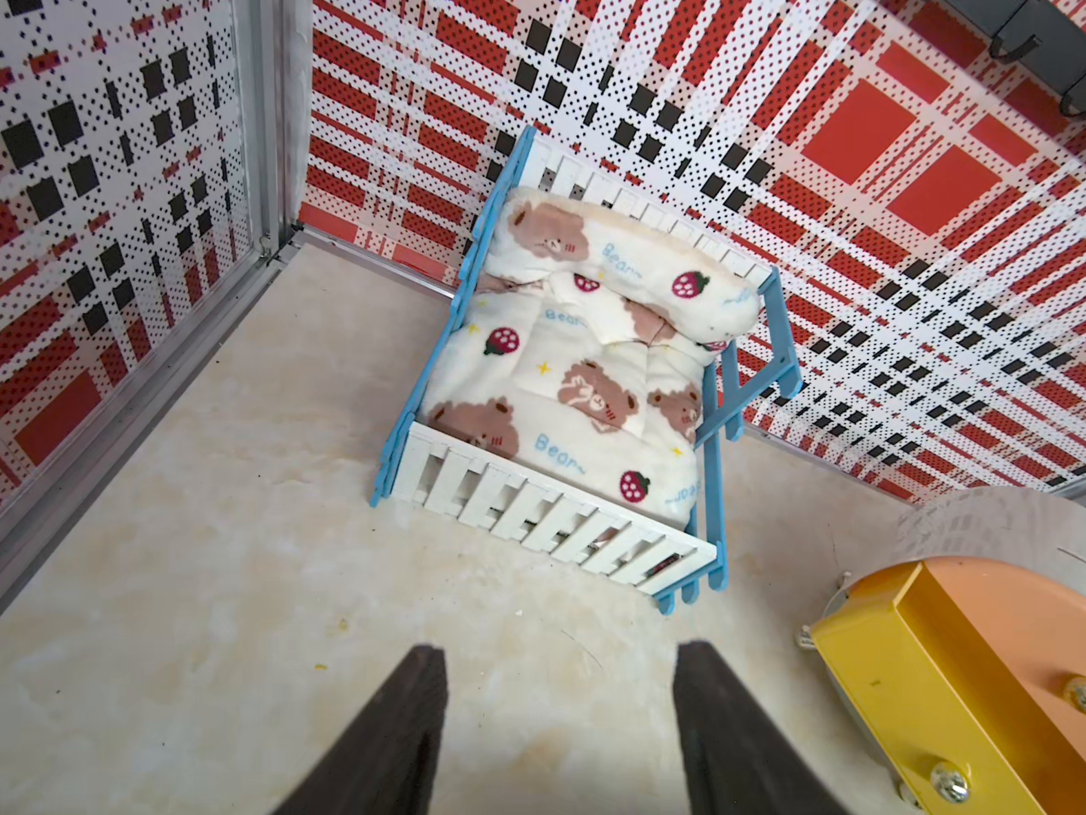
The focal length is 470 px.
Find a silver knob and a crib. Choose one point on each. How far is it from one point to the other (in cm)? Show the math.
Silver knob: at (951, 785), depth ~ 32.5 cm
Crib: at (436, 472), depth ~ 38.9 cm
Gap across the image ~ 42.5 cm
Depth gap = 38.9 - 32.5 = 6.4 cm
Straight-line distance = sqrt(gap across the image**2 + depth gap**2) = sqrt(42.5**2 + 6.4**2) = 43.0 cm
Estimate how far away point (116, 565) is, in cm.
31.3
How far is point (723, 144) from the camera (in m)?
0.469
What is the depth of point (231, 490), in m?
0.365
